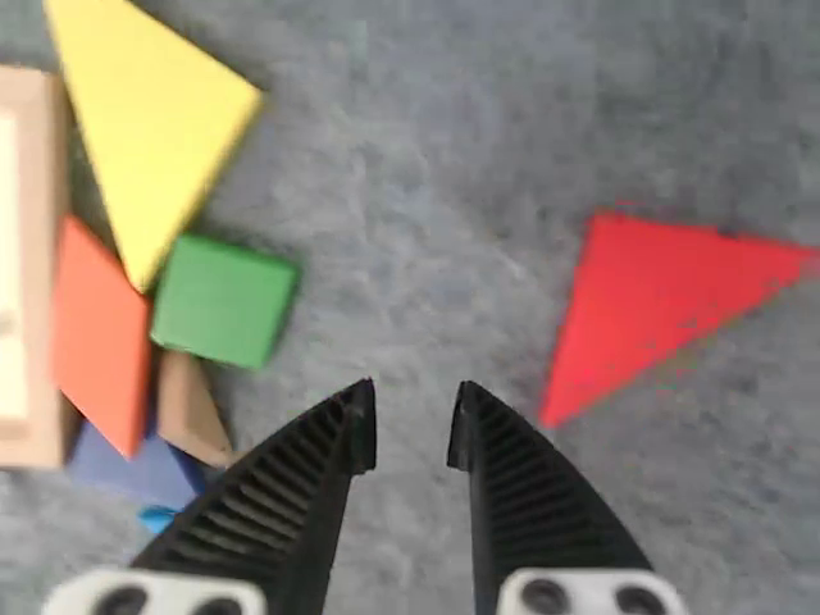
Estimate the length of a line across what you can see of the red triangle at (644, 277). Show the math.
True size ~ 4.8 cm
Edges: (606, 213), (684, 344)
Apparent size = sqrt((684 - 606)**2 + (344 - 213)**2) = 152 px
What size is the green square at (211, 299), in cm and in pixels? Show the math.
True size ~ 3.8 cm
Edges: (158, 285), (284, 318)
Apparent size = sqrt((284 - 158)**2 + (318 - 285)**2) = 130 px
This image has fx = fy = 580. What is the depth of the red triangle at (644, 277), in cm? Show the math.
Distance = focal length * true size / apparent size = 580 * 4.8 / 152 = 18.3 cm
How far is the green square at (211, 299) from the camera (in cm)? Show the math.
Distance = focal length * true size / apparent size = 580 * 3.8 / 130 = 17.0 cm
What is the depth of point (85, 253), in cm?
17.0
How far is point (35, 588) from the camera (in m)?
0.214
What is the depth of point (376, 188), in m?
0.172
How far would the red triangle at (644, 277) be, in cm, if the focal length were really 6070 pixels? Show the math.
Distance = focal length * true size / apparent size = 6070 * 4.8 / 152 = 191.7 cm
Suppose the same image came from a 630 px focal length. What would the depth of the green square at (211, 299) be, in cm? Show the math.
Distance = focal length * true size / apparent size = 630 * 3.8 / 130 = 18.4 cm
